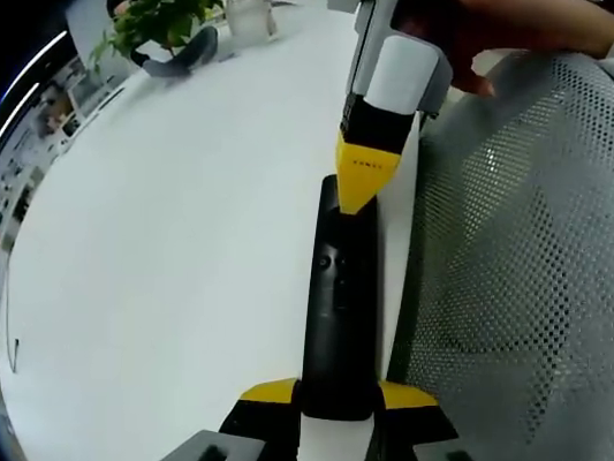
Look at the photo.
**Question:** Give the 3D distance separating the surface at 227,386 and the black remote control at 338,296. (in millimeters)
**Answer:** 89

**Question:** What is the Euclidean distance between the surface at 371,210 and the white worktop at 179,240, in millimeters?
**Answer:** 149

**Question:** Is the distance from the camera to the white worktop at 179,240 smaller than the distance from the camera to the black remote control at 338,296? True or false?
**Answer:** False

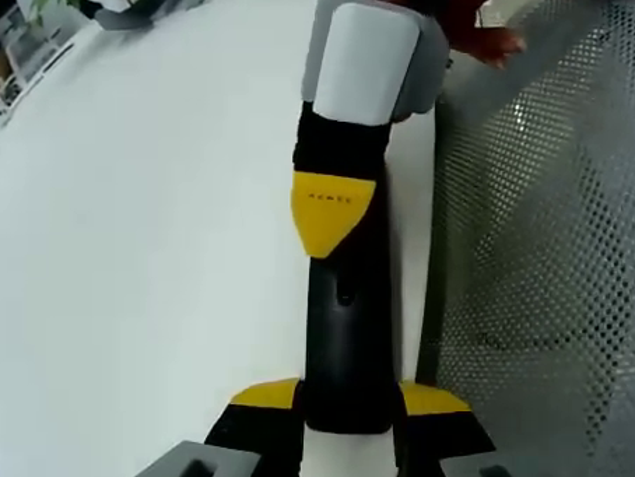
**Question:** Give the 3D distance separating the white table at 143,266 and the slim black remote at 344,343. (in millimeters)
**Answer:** 134

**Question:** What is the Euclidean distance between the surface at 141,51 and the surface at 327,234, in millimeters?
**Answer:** 416

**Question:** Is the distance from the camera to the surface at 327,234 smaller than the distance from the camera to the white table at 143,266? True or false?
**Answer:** True

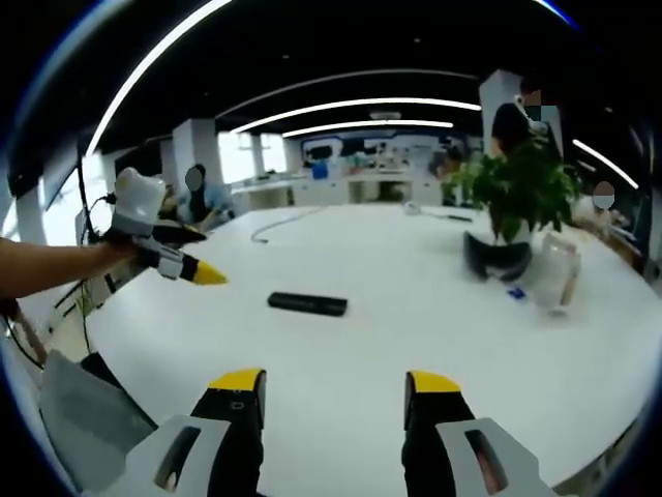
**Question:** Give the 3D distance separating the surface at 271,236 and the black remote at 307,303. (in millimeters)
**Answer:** 473

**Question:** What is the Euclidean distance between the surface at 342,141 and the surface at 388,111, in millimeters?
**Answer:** 1324

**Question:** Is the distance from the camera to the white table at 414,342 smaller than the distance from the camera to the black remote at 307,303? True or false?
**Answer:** True

